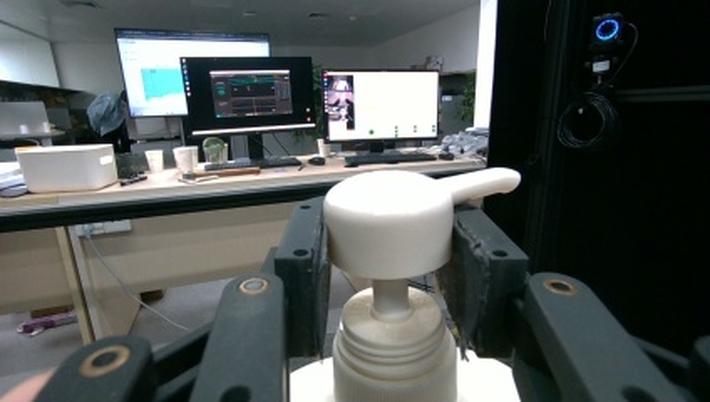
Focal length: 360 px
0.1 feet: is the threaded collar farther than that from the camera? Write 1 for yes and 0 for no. 1
